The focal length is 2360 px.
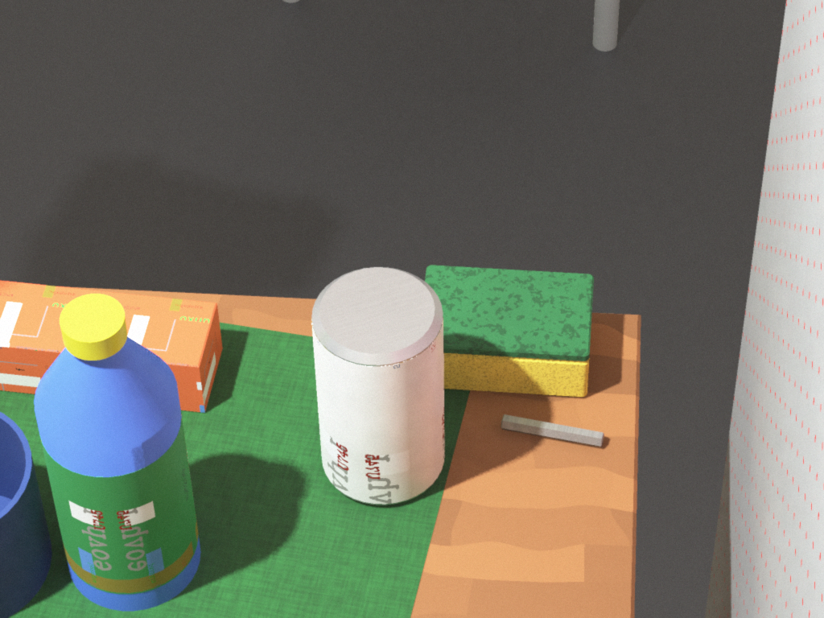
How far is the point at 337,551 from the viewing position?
1.237 metres

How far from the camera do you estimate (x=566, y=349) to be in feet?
4.192

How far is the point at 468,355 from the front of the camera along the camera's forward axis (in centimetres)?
128.5

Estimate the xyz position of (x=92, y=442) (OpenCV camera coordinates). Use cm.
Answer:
(-15.1, 6.3, 111.5)

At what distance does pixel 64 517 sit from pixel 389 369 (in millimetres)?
178

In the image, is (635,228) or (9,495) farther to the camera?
(635,228)

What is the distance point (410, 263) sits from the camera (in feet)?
8.292

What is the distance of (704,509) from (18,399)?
1.122 meters

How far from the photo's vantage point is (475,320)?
50.90 inches

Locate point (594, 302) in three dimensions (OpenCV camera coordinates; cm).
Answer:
(19.2, -0.6, 248.5)

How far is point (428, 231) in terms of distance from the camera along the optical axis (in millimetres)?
2559

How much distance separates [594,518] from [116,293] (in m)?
0.292

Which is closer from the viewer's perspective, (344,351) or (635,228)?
(344,351)

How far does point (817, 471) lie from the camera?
0.927m

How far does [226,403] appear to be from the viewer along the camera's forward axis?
4.281 ft

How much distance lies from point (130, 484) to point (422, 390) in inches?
6.19

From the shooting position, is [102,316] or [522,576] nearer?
[102,316]

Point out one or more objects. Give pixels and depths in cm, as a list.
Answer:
- sponge [514, 329]: 128.8 cm
- can [380, 384]: 117.7 cm
